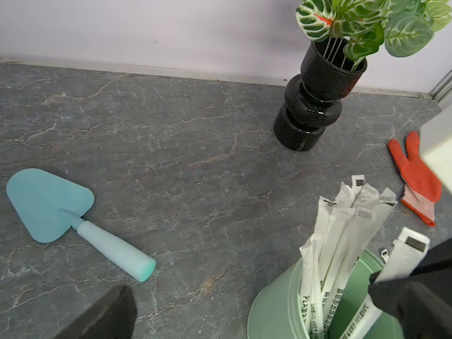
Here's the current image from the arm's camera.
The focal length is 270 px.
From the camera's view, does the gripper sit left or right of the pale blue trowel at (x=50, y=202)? right
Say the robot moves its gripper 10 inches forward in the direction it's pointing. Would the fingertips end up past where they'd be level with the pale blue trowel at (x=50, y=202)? yes
